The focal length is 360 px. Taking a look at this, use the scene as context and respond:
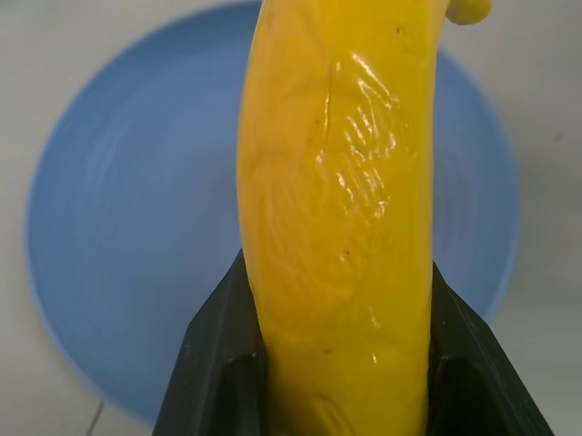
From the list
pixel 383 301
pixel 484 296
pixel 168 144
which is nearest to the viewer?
pixel 383 301

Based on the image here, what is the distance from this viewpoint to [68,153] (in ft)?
0.571

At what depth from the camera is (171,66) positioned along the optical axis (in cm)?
18.8

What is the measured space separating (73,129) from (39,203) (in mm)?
40

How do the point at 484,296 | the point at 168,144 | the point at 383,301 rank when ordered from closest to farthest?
the point at 383,301 → the point at 484,296 → the point at 168,144

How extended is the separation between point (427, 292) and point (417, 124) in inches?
1.15

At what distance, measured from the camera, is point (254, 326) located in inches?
2.44

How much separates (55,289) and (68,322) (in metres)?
0.017

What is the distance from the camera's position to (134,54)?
0.606 feet

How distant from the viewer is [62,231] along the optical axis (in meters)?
0.166

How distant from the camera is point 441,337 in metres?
0.062

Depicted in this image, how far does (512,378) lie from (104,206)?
171 mm

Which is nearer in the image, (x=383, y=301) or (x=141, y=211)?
(x=383, y=301)

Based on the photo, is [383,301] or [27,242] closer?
[383,301]

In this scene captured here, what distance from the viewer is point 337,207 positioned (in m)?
0.057

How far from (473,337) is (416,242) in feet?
0.067

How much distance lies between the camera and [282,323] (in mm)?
60

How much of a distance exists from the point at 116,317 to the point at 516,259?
167 millimetres

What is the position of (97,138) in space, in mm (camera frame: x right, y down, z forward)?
(-97, -41, 177)

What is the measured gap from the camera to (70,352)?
0.147m

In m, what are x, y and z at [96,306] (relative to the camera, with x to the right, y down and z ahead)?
(-0.085, 0.038, 0.154)

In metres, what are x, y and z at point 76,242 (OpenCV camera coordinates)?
(-0.100, 0.011, 0.164)
